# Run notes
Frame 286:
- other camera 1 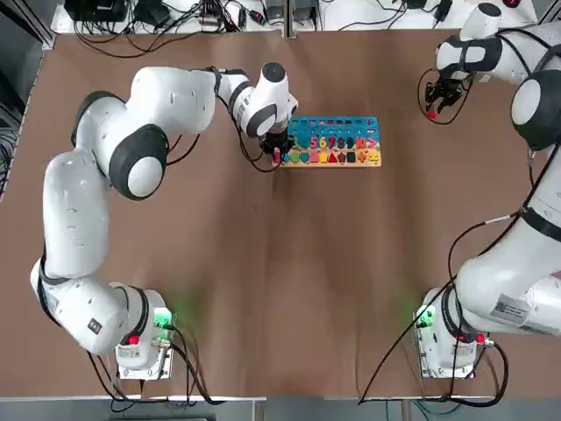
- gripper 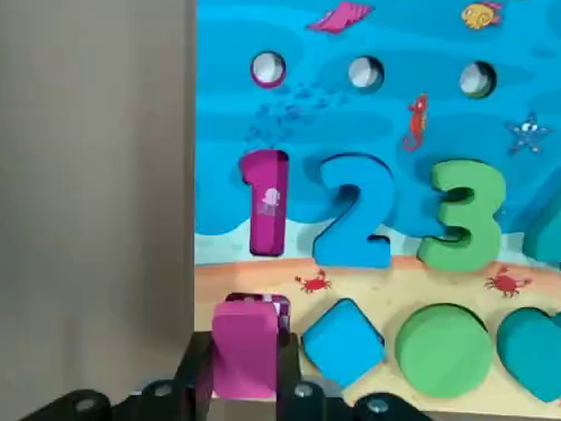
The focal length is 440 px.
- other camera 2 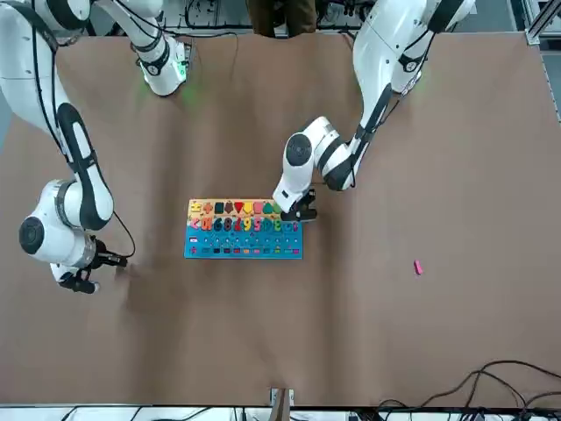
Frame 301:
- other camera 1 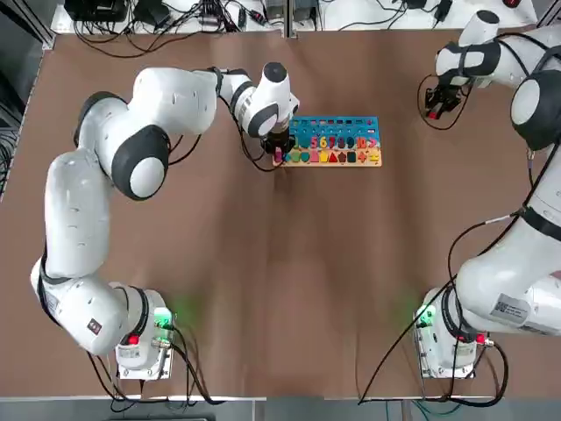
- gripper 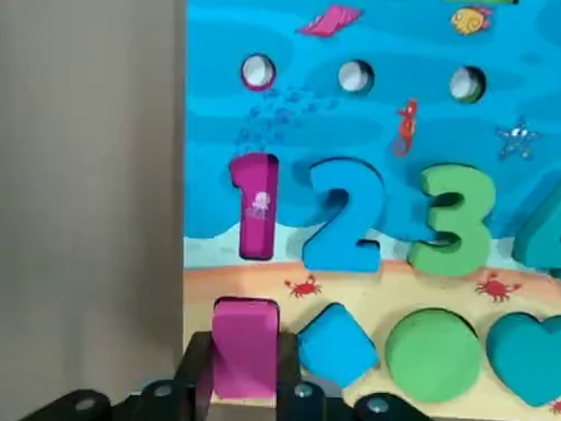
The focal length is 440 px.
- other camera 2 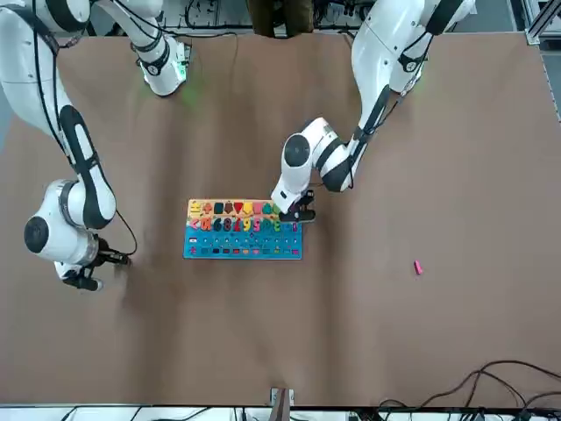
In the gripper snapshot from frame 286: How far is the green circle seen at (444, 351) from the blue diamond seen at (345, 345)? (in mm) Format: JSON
{"estimate_mm": 39}
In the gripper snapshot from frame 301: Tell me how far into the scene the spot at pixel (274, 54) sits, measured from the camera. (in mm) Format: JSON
{"estimate_mm": 155}
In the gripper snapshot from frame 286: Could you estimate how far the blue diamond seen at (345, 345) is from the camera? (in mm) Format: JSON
{"estimate_mm": 170}
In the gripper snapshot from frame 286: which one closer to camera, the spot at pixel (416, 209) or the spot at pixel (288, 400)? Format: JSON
{"estimate": "spot at pixel (288, 400)"}
